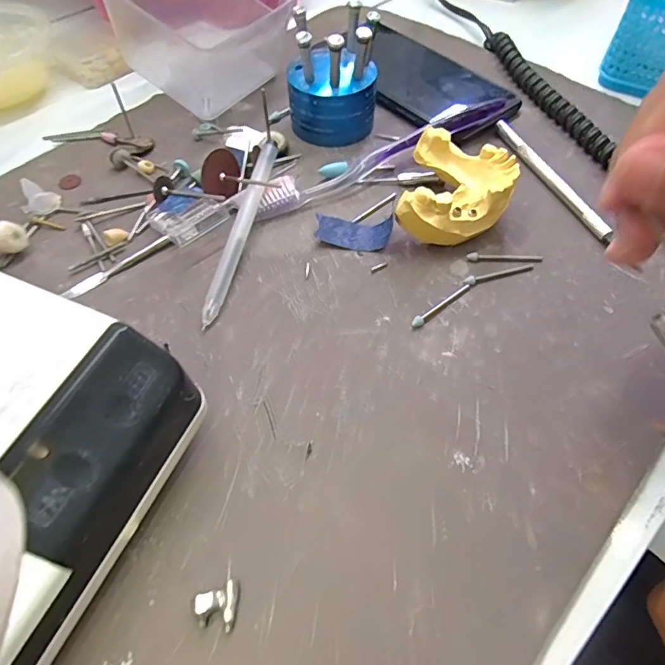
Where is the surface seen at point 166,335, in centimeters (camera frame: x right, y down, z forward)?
(-8.4, 0.1, 24.6)

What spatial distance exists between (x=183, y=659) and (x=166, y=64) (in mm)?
334

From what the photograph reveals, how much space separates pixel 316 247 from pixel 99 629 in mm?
202

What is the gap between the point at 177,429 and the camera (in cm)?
18.2

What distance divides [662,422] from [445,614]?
0.13 meters

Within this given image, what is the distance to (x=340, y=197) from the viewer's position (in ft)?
0.99

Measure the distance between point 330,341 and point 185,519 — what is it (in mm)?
104

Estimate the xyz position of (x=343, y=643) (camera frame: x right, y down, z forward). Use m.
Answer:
(0.004, 0.111, 0.173)

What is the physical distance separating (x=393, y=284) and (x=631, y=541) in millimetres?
155

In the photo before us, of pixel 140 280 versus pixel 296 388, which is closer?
pixel 296 388

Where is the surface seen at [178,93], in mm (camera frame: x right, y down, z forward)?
(-108, -168, 340)

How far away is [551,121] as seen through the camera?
342 mm

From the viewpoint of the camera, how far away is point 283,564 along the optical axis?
187 millimetres

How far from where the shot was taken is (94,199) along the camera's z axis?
11.89 inches

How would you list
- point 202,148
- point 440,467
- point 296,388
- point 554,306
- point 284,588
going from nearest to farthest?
point 284,588 < point 440,467 < point 296,388 < point 554,306 < point 202,148

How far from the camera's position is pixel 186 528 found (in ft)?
0.64

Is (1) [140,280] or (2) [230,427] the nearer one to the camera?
(2) [230,427]

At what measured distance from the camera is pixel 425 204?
0.25 m

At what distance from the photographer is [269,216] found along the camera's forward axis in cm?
29.2

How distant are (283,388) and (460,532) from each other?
9.8cm

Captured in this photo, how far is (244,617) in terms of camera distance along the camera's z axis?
17.6 centimetres

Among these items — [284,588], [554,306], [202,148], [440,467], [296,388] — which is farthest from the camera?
[202,148]

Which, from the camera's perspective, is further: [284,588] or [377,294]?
[377,294]
